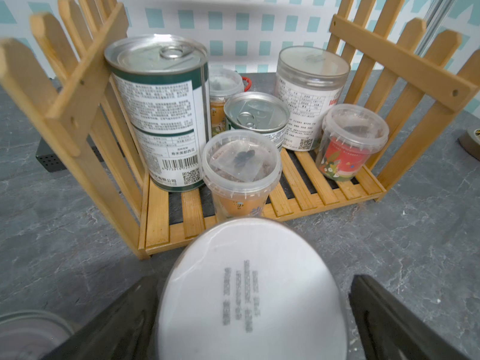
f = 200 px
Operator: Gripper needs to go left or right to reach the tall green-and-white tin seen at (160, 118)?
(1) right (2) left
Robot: 2
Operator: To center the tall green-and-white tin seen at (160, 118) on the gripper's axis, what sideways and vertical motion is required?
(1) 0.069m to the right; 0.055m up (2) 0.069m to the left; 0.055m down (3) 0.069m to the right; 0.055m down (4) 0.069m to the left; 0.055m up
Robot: 4
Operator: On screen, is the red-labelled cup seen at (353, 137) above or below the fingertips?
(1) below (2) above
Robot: 2
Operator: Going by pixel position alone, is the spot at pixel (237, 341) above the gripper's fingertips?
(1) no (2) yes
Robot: 1
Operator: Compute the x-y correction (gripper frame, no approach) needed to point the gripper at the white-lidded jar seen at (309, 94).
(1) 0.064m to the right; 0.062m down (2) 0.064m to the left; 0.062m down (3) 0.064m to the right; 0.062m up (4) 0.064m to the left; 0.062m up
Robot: 3
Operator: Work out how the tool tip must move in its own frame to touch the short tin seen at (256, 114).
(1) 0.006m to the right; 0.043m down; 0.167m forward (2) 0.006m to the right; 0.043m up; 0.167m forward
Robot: 2
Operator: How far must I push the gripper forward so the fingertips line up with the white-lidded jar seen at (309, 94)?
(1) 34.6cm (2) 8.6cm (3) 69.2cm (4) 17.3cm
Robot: 4
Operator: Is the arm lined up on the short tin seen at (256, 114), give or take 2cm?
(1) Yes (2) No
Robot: 2
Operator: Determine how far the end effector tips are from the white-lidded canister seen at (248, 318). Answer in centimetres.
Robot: 1.2cm
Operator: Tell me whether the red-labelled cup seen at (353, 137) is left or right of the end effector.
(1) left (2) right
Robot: 2
